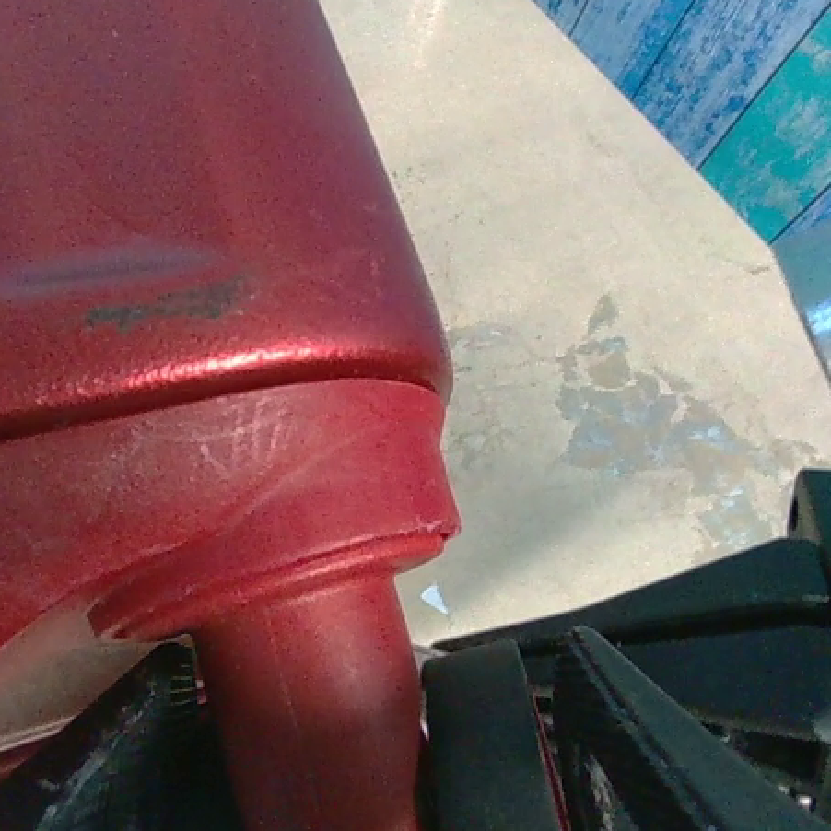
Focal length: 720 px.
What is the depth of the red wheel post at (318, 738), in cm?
8.3
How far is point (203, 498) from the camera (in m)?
0.072
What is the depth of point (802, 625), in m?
0.123
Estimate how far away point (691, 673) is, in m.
0.121
